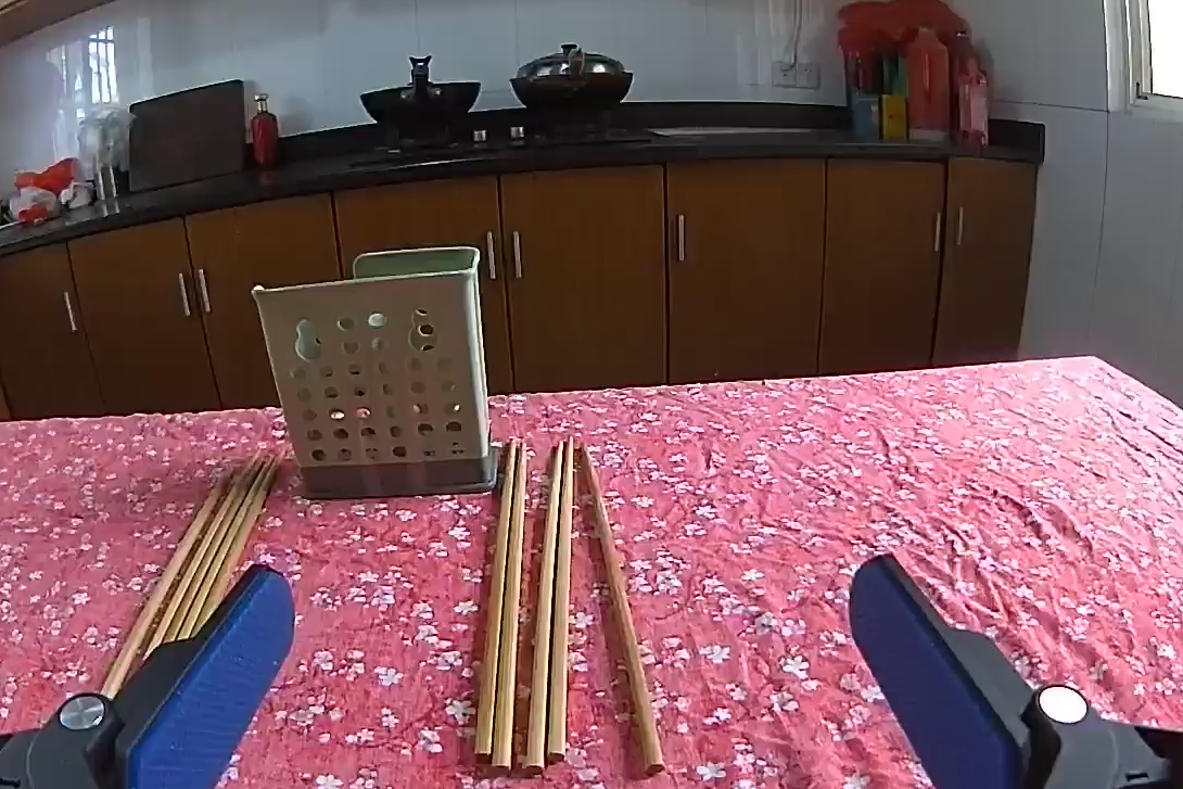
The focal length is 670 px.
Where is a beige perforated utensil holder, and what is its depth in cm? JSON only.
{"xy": [378, 358], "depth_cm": 37.6}
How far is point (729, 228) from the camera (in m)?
1.536
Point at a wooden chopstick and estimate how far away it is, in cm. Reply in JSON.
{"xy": [607, 544], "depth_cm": 35.2}
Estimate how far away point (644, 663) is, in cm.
27.5
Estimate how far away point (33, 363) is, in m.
1.418
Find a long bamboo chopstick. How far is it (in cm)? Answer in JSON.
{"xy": [510, 456], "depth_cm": 44.9}
